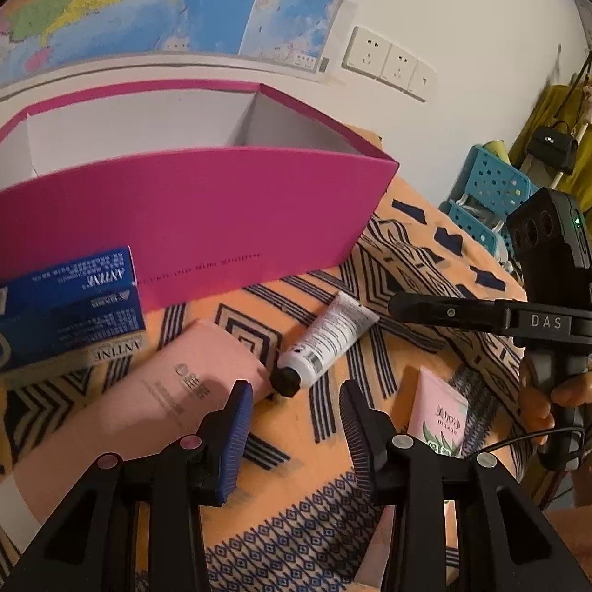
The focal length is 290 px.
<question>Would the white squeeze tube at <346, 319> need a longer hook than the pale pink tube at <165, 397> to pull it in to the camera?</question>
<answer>Yes</answer>
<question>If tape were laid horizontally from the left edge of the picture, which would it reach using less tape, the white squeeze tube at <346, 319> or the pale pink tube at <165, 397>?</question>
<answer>The pale pink tube</answer>
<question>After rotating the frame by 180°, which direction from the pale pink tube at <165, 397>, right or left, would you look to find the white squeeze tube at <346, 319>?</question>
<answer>Left</answer>
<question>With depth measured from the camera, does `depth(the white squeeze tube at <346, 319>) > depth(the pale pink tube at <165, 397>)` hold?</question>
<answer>Yes</answer>
